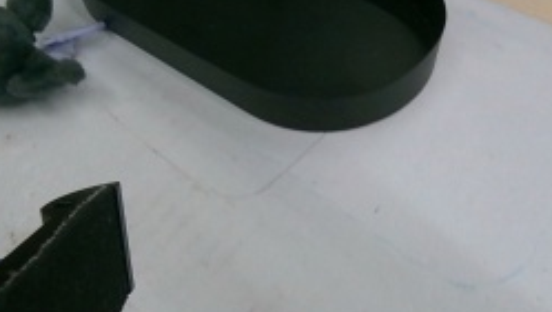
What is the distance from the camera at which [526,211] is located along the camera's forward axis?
24.5cm

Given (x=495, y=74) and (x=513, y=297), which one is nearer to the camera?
(x=513, y=297)

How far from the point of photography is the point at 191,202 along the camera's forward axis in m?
0.268

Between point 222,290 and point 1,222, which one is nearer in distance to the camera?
point 222,290

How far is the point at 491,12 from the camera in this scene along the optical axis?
336 mm

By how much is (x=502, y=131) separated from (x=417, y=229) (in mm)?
84

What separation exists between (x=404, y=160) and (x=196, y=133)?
4.91 inches

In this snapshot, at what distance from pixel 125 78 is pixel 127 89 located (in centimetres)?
1.1

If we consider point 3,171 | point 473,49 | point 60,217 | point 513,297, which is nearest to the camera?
point 60,217

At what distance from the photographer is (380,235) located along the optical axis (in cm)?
24.5

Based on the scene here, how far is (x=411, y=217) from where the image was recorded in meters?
0.249

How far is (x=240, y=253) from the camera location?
0.247 metres

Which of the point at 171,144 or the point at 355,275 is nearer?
the point at 355,275

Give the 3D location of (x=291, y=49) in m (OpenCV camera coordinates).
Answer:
(0.011, -0.071, 0.329)

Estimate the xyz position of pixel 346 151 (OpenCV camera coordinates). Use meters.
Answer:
(0.041, -0.002, 0.278)

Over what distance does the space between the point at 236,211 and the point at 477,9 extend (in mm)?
225

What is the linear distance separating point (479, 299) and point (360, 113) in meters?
0.118

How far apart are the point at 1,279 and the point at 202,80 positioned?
0.259 meters

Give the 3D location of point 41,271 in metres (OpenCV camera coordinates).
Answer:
(-0.033, 0.016, 0.068)

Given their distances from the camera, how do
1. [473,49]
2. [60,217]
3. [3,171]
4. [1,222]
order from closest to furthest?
[60,217] < [1,222] < [3,171] < [473,49]

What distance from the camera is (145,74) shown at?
33.1cm

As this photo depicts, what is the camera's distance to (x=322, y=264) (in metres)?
0.239

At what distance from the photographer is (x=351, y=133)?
0.935ft
